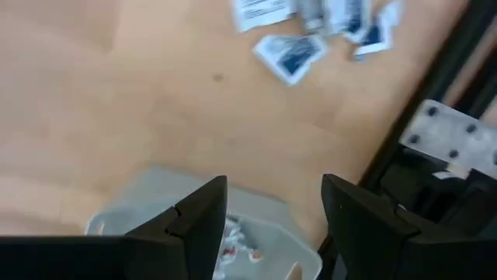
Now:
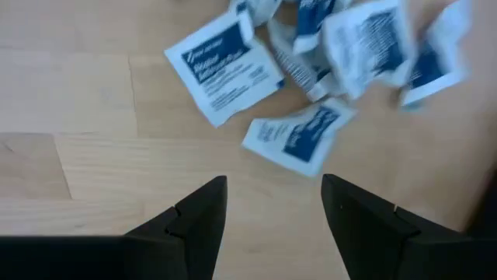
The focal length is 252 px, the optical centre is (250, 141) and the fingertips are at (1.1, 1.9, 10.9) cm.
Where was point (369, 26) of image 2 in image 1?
out of view
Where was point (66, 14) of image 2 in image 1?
out of view
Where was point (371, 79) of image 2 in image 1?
[342, 30]
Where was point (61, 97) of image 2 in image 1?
out of view
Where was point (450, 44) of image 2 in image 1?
[387, 26]
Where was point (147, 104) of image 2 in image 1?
out of view
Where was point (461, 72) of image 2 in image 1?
[389, 45]
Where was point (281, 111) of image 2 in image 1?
[285, 34]
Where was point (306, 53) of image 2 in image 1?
out of view
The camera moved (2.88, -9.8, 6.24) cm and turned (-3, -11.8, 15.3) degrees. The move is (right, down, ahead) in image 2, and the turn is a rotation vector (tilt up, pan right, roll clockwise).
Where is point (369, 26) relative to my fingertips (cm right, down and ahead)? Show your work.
Match in image 1: out of view, so can't triangulate
Depth ~ 12.1 cm
Right of the camera = (x - centre x) * depth / focal length = (369 - 250) * 12.1 / 252 = 5.7 cm
Down from the camera = (y - centre y) * depth / focal length = (26 - 141) * 12.1 / 252 = -5.5 cm
From the fingertips = (right, down, depth) - fingertips = (5.7, -5.5, 12.1) - (1.1, 1.9, 10.9) = (4.6, -7.4, 1.2) cm
If I closed now, would that point be between the fingertips? no
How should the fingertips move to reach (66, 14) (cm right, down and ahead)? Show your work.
Match in image 1: out of view, so can't triangulate
Depth ~ 12.2 cm
Right of the camera = (x - centre x) * depth / focal length = (66 - 250) * 12.2 / 252 = -8.9 cm
Down from the camera = (y - centre y) * depth / focal length = (14 - 141) * 12.2 / 252 = -6.1 cm
From the fingertips = (right, down, depth) - fingertips = (-8.9, -6.1, 12.2) - (1.1, 1.9, 10.9) = (-10.0, -8.0, 1.3) cm
If I closed now, would that point be between the fingertips? no
